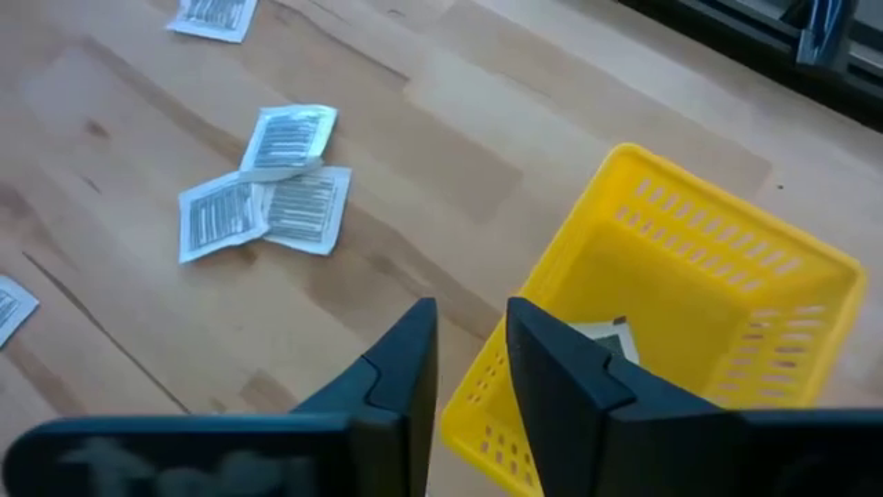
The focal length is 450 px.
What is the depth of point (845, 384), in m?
0.22
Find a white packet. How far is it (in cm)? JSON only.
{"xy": [213, 22], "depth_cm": 31.3}
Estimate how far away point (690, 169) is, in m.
0.26
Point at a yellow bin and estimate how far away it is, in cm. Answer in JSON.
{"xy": [737, 294], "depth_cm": 22.7}
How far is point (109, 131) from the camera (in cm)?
29.3
